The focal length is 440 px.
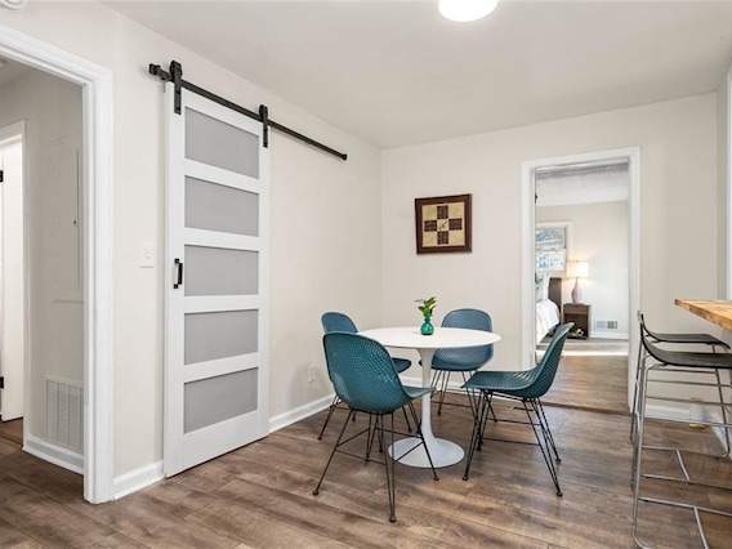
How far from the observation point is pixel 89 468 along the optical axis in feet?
7.17

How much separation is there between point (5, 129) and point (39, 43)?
4.93 ft

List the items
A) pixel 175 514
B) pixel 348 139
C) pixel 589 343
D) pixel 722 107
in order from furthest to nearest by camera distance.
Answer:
pixel 589 343
pixel 348 139
pixel 722 107
pixel 175 514

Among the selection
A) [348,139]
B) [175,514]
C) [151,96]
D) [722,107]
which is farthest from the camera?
[348,139]

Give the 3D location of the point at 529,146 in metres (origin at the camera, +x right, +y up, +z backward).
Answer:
(1.46, 1.15, -3.89)

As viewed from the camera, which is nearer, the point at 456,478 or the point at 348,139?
the point at 456,478

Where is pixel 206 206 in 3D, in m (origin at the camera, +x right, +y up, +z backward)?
(-0.96, 0.41, -2.68)

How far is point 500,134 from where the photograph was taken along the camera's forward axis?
4024mm

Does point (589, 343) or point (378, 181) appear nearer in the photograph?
point (378, 181)

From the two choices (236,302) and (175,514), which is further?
(236,302)

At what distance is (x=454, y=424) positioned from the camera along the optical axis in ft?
10.6

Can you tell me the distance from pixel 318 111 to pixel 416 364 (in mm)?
2542

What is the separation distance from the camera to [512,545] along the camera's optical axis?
69.2 inches

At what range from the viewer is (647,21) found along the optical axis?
7.42ft

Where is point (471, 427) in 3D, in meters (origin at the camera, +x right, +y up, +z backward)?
(0.76, -1.11, -3.17)

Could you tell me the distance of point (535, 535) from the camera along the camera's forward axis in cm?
182

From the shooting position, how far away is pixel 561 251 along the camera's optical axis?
816cm

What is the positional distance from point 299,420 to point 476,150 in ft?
9.46

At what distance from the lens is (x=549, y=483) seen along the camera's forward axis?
7.44 feet

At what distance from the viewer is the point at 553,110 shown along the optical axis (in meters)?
3.53

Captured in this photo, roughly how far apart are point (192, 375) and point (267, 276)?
829 mm

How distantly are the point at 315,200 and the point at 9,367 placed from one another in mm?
2644

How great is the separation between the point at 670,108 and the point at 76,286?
4327mm
